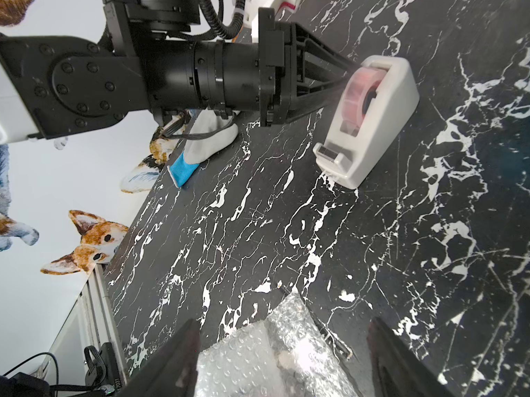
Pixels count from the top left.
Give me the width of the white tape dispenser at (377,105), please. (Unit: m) 0.065
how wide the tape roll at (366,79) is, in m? 0.025
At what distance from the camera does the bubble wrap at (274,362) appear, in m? 0.225
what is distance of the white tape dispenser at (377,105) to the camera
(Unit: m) 0.200
